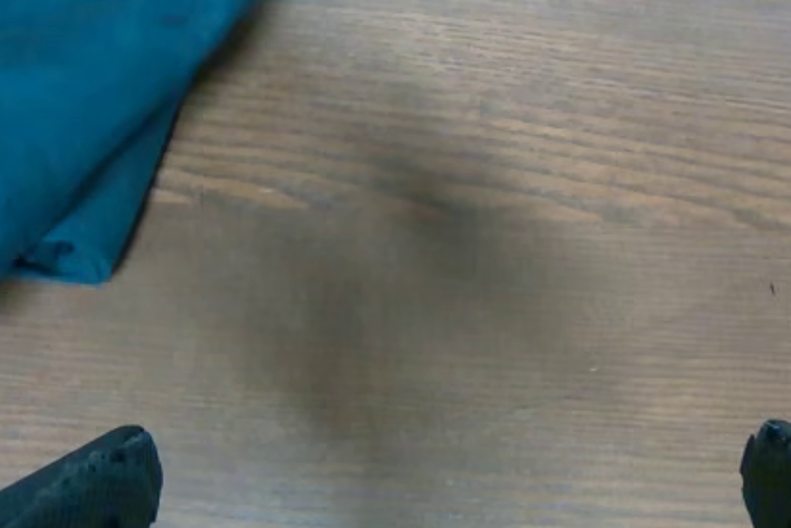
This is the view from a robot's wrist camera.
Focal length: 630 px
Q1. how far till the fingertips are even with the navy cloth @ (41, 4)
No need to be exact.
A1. approximately 22 centimeters

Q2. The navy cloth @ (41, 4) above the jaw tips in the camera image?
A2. yes

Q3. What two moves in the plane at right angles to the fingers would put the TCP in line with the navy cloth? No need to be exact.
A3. left: 18 centimeters, up: 4 centimeters

